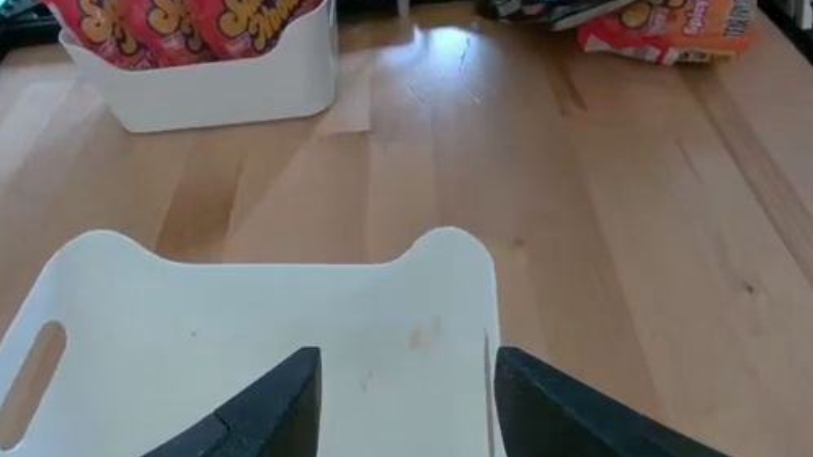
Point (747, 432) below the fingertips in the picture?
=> yes
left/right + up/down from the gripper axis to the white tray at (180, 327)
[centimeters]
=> 10.8 to the left and 7.1 down
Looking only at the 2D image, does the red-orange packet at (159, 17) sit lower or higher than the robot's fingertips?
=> higher
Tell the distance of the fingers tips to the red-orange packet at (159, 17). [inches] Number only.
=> 13.6
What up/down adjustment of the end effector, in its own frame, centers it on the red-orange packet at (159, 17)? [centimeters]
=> 9.8 up
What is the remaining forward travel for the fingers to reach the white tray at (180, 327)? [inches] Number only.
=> 6.5
